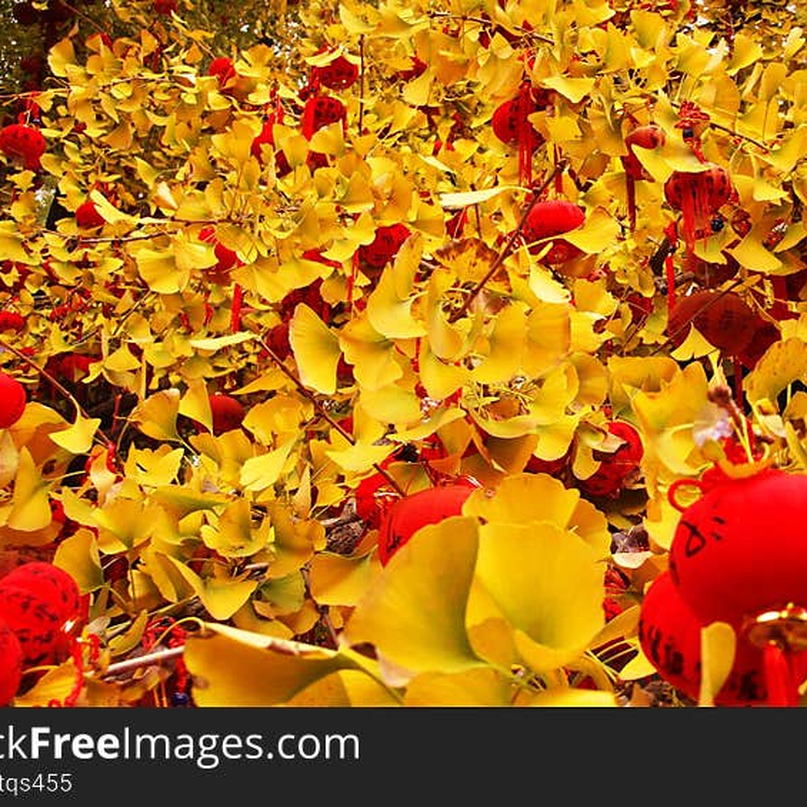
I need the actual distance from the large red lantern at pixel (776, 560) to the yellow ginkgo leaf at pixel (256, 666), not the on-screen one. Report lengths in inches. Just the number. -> 8.0
